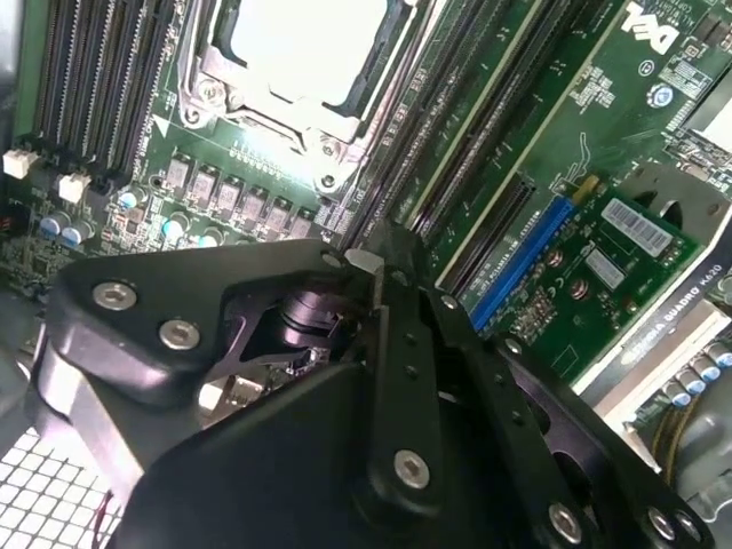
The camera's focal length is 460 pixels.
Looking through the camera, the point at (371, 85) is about 16 centimetres away.
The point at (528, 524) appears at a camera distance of 6 centimetres.
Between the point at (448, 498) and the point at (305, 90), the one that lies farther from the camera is the point at (305, 90).
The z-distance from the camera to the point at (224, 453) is 6 centimetres.
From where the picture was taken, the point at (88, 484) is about 16 centimetres away.
